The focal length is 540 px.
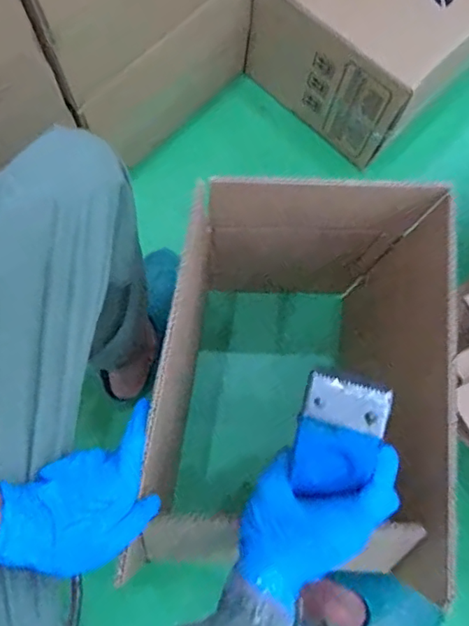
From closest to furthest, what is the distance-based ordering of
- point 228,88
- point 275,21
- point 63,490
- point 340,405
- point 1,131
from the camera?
point 340,405
point 63,490
point 1,131
point 275,21
point 228,88

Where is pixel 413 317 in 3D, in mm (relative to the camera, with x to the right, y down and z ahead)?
(284, 3, 893)

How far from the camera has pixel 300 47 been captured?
902 mm

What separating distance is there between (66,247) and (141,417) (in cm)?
16.2

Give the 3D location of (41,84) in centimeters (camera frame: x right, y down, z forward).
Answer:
(-23.6, -27.9, 62.2)

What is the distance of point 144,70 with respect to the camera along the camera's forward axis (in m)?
0.797

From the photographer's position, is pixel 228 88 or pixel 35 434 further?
pixel 228 88

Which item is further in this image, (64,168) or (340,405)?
(64,168)

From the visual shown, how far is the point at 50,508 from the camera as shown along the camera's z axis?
1.358 feet

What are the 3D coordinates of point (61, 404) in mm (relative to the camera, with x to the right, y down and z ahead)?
(-152, 78, 472)

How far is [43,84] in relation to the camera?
0.624 metres

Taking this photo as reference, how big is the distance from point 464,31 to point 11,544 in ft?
2.833

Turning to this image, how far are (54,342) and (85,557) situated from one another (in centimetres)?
16.8

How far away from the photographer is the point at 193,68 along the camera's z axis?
2.913 ft

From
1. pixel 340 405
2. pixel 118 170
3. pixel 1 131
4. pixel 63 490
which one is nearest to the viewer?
pixel 340 405

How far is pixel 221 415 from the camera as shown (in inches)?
35.27

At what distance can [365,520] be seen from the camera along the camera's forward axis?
0.429 m

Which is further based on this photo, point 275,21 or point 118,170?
point 275,21

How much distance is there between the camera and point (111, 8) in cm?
61.8

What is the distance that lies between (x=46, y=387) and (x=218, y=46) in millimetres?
686

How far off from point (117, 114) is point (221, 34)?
0.727 feet

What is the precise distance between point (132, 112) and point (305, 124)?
0.328 m

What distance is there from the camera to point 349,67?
839 mm
